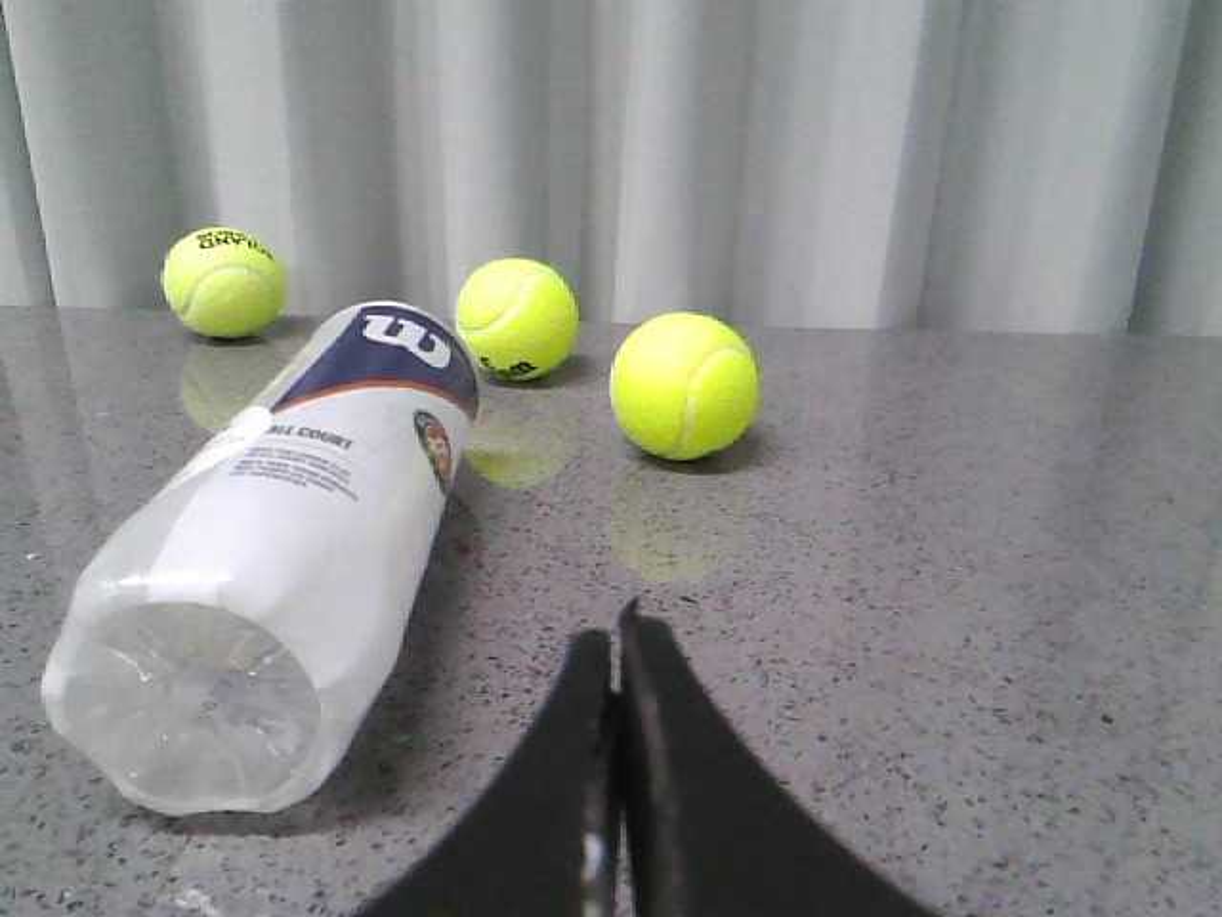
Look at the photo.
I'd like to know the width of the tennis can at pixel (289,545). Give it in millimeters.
69
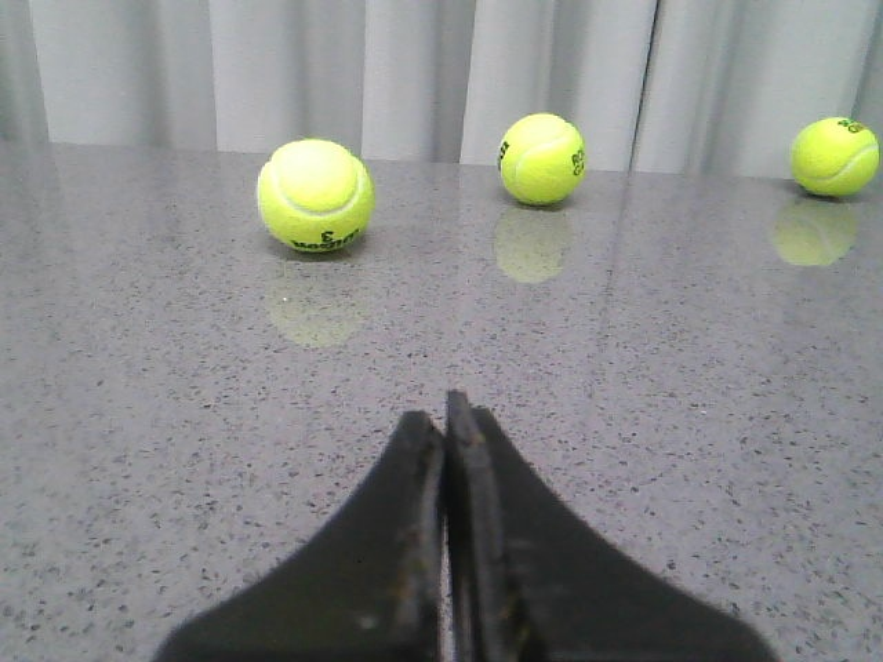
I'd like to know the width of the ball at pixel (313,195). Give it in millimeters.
67
